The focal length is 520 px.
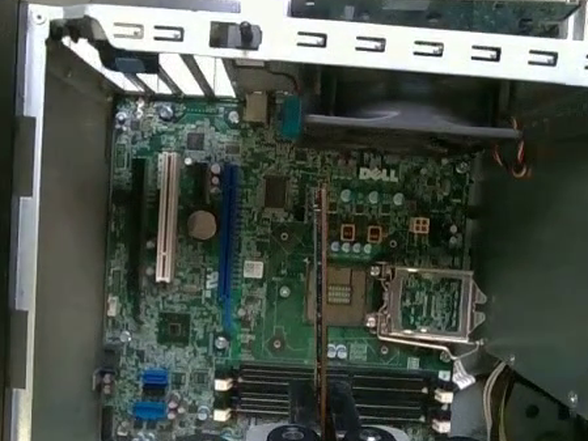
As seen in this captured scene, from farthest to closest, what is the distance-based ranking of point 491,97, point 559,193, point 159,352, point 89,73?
point 159,352, point 89,73, point 559,193, point 491,97

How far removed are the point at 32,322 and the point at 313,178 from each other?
20.6 cm

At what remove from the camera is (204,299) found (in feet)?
1.169

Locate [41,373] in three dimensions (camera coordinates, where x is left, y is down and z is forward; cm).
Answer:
(13.4, 8.1, 26.7)

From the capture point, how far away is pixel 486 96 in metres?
0.220

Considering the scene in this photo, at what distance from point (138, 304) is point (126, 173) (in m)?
0.090

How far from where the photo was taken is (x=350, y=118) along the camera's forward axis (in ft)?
0.697

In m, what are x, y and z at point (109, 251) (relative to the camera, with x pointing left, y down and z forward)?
(0.127, 0.022, 0.352)

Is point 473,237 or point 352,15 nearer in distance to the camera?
point 352,15

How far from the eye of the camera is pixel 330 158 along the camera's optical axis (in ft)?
1.168

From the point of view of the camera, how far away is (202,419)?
1.149 feet

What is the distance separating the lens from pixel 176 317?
355 mm

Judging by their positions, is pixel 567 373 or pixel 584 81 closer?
pixel 584 81

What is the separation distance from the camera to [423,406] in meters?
0.355

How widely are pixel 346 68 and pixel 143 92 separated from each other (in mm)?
191

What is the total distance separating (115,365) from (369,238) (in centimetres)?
19.5

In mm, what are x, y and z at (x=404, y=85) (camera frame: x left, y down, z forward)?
(-45, -55, 214)

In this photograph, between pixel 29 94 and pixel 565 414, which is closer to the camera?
pixel 29 94

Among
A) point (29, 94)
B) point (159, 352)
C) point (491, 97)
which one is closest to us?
point (29, 94)

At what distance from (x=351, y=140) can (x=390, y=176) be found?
0.099 m

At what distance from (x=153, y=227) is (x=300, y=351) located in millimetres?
133

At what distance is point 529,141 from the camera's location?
0.293 meters

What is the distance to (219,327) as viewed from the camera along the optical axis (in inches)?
14.05
